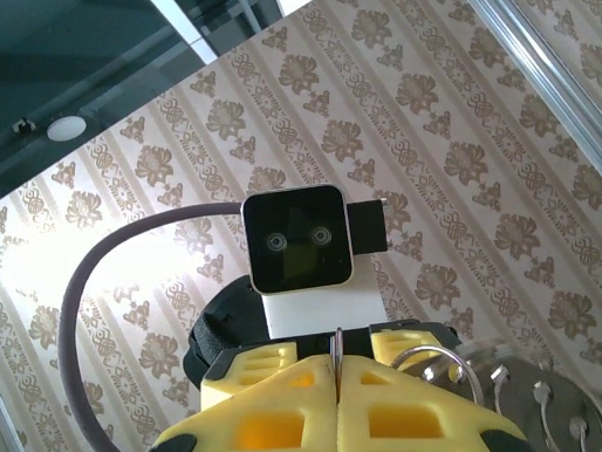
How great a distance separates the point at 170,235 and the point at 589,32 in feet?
2.21

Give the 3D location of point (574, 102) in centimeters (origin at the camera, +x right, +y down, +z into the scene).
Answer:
(40.6, -18.3, 64.3)

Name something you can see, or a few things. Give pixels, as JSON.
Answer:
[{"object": "thin metal keyring", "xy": [336, 349]}]

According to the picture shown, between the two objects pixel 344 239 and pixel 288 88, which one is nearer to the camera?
pixel 344 239

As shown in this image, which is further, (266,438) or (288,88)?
(288,88)

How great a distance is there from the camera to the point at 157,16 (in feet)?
9.82

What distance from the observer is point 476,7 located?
707mm

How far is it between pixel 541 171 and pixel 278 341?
0.63 m

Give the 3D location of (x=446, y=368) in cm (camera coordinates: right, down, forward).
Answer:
(3.8, 3.7, 11.9)

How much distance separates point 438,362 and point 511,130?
0.66m

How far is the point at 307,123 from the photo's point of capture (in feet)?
2.42

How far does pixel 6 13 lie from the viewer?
9.134 ft

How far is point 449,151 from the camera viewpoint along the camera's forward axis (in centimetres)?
69.7

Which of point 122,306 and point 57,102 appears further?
point 57,102

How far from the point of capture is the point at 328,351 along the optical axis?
0.575 feet

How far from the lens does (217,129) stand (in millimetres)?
758

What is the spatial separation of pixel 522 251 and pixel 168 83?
9.130 ft

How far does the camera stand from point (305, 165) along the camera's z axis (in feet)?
2.40
